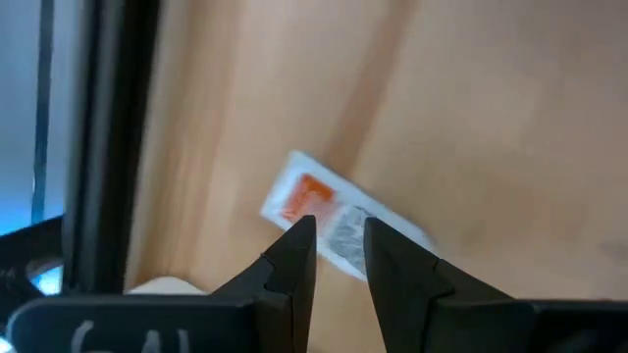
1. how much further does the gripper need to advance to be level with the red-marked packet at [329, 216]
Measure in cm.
1.2 cm
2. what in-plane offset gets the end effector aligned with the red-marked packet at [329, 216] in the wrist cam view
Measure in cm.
left: 0.5 cm, up: 0.1 cm
